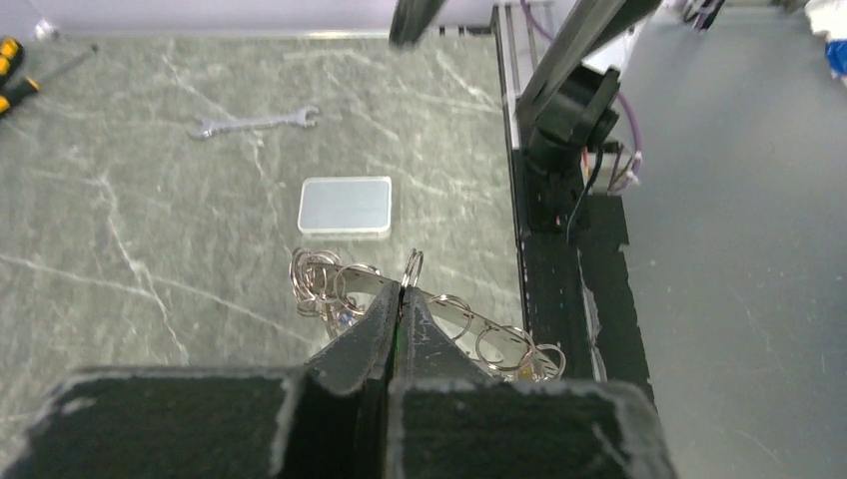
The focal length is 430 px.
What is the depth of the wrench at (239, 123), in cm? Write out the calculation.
Actual size ≈ 14.7 cm
Opposite edges: (198, 128), (308, 116)
Size in the image = sqrt((308 - 198)^2 + (128 - 116)^2) = 111 px
Distance from the camera = focal length * actual size / size in the image = 430 * 14.7 / 111 = 56.9 cm
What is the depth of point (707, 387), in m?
0.423
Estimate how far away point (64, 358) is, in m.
0.442
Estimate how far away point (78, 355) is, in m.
0.444
